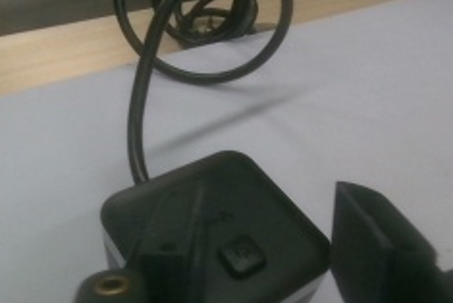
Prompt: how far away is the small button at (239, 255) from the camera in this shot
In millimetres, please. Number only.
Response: 125

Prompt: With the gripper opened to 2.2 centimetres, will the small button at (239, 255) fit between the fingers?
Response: yes

